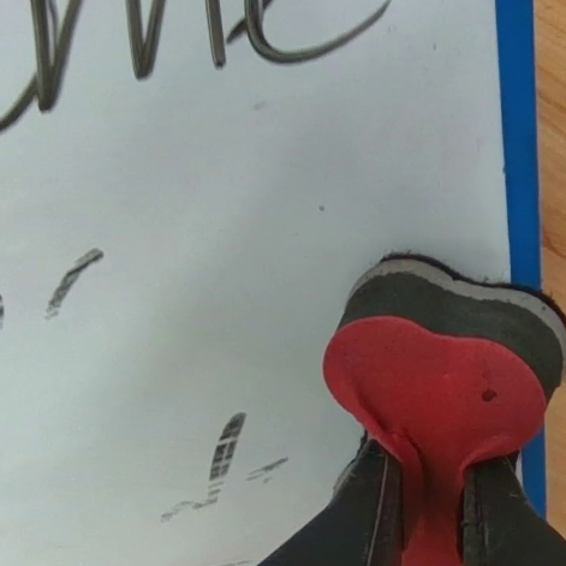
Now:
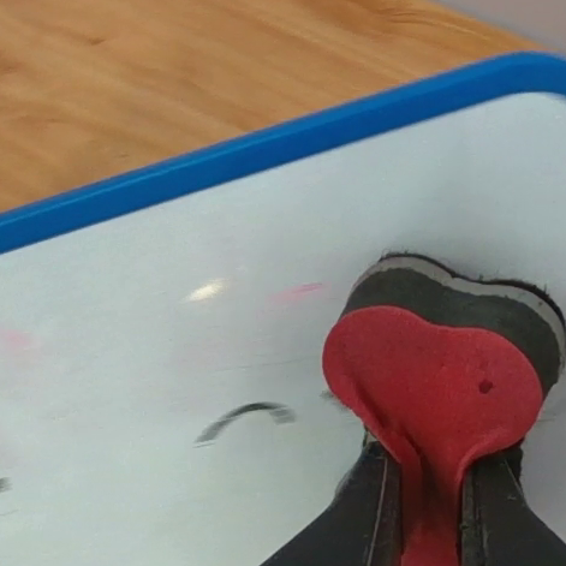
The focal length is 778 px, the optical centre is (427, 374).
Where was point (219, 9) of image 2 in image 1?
out of view
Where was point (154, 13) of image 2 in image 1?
out of view
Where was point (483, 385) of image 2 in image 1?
moved
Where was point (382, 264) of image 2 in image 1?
moved
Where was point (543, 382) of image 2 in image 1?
moved
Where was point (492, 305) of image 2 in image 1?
moved
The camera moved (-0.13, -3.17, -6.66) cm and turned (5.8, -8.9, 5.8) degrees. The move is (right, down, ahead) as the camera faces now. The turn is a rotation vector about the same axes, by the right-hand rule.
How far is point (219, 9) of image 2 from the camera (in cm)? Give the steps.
Match in image 1: out of view, so can't triangulate
Depth ≈ 38.8 cm
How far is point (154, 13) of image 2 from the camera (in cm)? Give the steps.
Match in image 1: out of view, so can't triangulate
Depth ≈ 39.1 cm
